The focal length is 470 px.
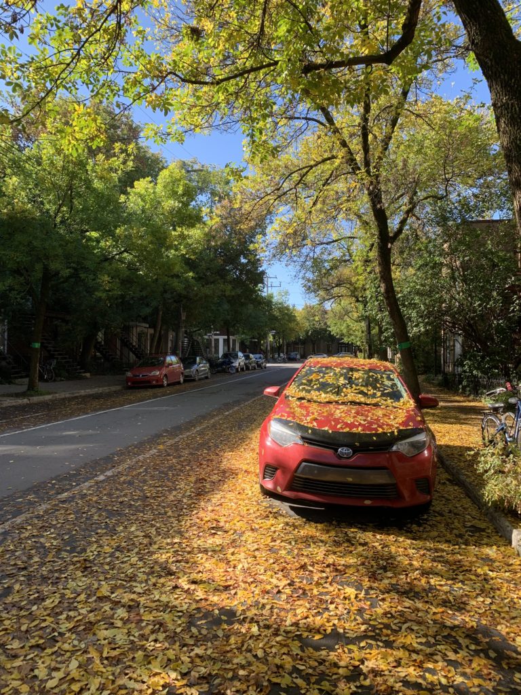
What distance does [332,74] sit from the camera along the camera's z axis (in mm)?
6945

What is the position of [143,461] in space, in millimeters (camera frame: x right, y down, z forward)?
(-1808, 1766, 7238)

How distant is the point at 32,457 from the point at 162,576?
15.8 feet

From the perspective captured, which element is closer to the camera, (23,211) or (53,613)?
(53,613)

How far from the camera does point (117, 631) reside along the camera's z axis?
2867 mm

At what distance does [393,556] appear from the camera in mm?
3984

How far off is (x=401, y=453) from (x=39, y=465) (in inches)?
209

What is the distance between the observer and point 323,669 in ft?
8.41

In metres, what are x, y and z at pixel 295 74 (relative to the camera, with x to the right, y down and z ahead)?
(0.47, -3.66, 6.29)

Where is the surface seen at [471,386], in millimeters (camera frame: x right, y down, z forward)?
(7114, 1317, 15820)

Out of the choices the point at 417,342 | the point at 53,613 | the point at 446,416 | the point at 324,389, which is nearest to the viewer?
the point at 53,613

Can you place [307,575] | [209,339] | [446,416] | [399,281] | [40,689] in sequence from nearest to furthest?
1. [40,689]
2. [307,575]
3. [446,416]
4. [399,281]
5. [209,339]

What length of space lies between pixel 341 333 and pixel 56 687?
51794mm

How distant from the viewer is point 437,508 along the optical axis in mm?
5316

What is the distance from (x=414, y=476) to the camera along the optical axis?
4.44 meters

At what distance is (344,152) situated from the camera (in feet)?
36.4

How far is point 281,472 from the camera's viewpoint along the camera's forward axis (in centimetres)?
467

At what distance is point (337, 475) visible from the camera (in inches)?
174

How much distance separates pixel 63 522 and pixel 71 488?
4.01ft

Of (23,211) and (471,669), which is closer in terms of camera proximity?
(471,669)

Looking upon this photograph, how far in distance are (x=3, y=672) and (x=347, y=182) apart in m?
13.0

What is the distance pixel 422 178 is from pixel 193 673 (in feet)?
43.2

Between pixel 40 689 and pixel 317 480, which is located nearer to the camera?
pixel 40 689
